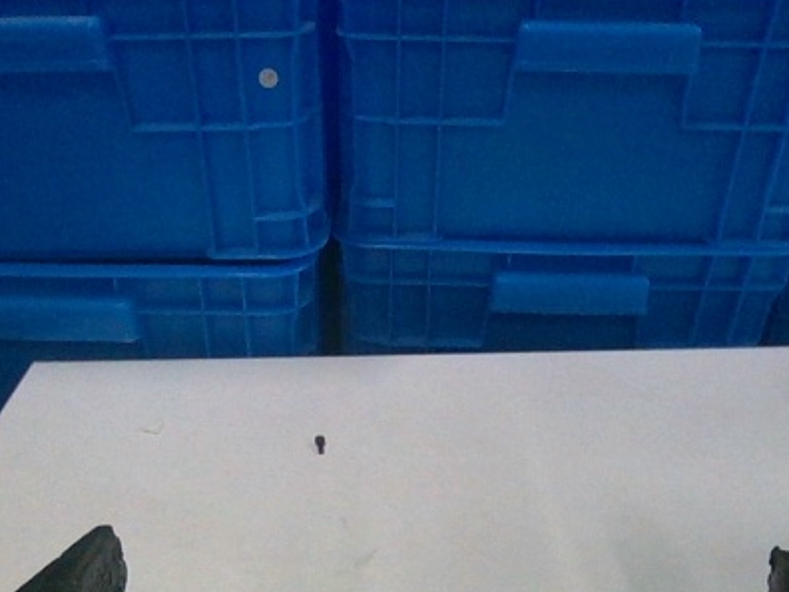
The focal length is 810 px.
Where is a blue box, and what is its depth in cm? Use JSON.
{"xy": [447, 296], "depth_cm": 54.3}
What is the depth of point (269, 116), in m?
0.446
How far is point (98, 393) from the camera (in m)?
0.472
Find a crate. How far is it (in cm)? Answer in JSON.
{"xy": [32, 100], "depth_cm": 43.7}
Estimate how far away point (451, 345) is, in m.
0.564
